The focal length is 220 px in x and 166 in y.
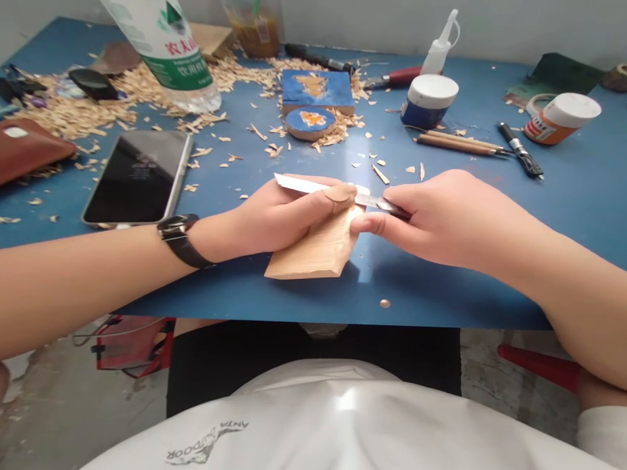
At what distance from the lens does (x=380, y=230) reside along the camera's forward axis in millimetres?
158

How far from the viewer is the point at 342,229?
6.14 inches

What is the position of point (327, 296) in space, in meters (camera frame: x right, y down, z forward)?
(0.014, 0.079, 0.212)

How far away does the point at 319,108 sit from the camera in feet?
1.051

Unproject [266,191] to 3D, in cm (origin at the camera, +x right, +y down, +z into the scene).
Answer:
(-3.4, -4.4, 18.4)

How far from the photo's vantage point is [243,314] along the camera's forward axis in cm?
21.7

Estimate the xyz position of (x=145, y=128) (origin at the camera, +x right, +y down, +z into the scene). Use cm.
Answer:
(-21.1, -18.2, 34.1)

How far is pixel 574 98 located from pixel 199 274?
0.539 meters

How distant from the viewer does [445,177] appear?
0.465 feet

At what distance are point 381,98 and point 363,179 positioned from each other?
0.695 ft

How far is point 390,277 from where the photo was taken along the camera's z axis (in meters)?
0.215

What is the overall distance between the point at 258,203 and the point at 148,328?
126.0 cm

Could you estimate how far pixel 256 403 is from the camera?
0.218 m

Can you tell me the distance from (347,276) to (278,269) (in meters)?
0.070

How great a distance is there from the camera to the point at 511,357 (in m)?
0.839

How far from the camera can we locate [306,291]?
21.5 centimetres

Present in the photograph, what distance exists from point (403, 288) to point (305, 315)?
102mm
